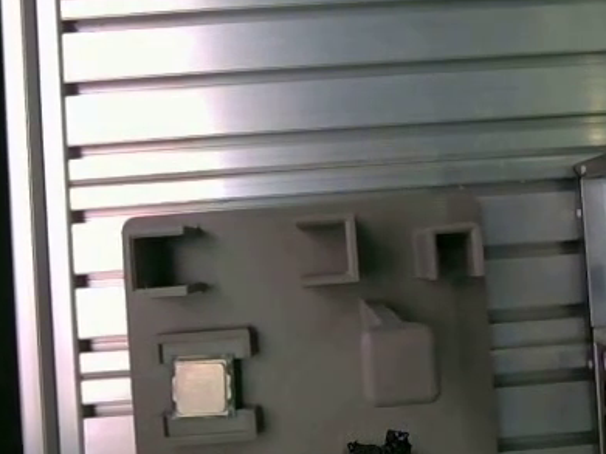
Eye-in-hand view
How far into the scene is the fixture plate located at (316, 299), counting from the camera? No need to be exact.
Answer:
about 0.37 metres
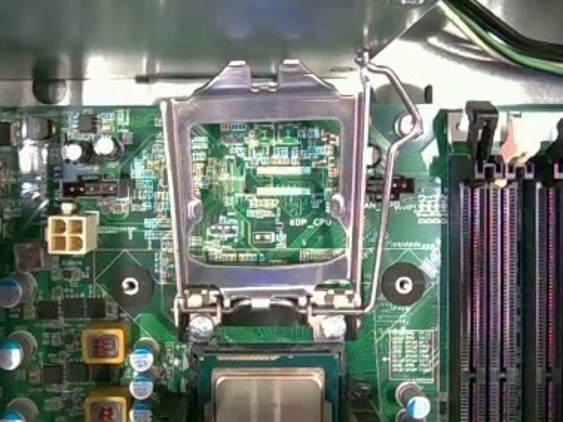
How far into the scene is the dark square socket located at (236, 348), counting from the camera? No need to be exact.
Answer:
about 0.16 metres
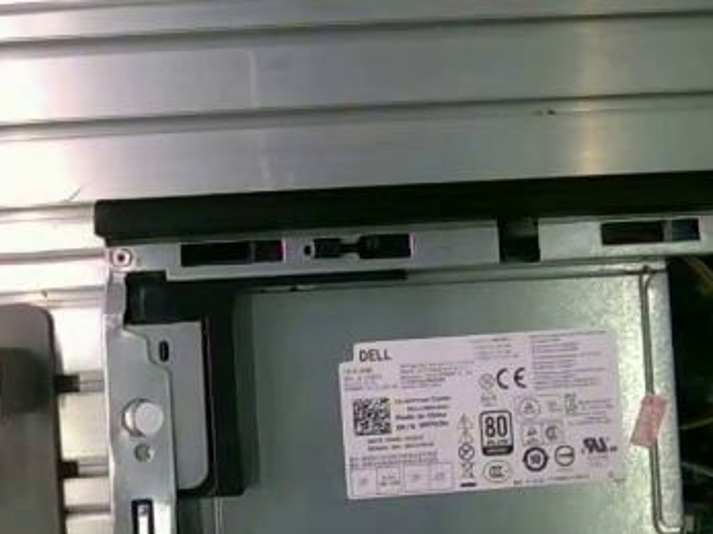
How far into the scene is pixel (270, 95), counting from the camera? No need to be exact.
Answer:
about 0.39 metres
